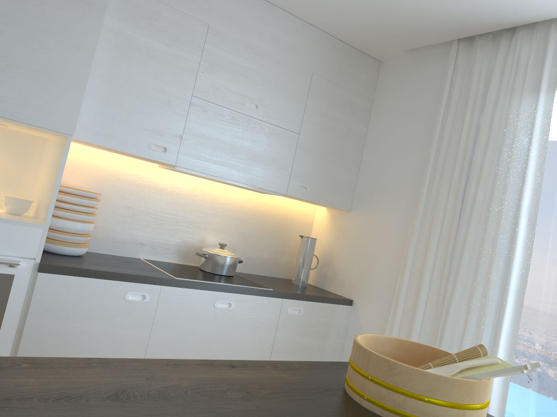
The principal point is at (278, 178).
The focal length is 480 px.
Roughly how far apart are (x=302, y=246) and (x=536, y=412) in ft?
5.65

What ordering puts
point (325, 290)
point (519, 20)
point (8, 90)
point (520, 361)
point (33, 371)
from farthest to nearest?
point (325, 290)
point (519, 20)
point (520, 361)
point (8, 90)
point (33, 371)

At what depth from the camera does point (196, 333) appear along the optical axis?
2.64 meters

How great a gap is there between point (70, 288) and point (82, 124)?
814 millimetres

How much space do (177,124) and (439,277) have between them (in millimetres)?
1720

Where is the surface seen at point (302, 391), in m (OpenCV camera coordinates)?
(0.06, 0.55, 1.24)

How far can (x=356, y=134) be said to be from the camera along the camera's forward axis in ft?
11.5

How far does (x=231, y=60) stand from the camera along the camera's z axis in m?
2.91

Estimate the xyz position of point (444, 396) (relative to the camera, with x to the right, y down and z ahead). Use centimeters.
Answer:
(40, 52, 116)

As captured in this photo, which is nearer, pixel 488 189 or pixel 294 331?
pixel 488 189

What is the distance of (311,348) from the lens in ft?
10.2

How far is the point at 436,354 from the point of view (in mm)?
1488

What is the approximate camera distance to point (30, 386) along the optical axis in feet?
3.06

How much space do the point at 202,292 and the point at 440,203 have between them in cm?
146

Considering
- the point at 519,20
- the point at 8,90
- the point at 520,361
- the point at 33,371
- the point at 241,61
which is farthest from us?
the point at 241,61

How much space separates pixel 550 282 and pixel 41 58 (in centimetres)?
265

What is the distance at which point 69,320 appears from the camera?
7.42 ft

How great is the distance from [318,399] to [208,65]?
6.83 feet

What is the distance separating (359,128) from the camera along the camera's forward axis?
3534 mm

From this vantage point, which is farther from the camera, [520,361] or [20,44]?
[520,361]

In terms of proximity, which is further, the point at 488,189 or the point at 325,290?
the point at 325,290

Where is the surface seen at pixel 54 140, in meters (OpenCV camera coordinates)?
(-1.16, -0.20, 2.49)

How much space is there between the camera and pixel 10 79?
208 centimetres
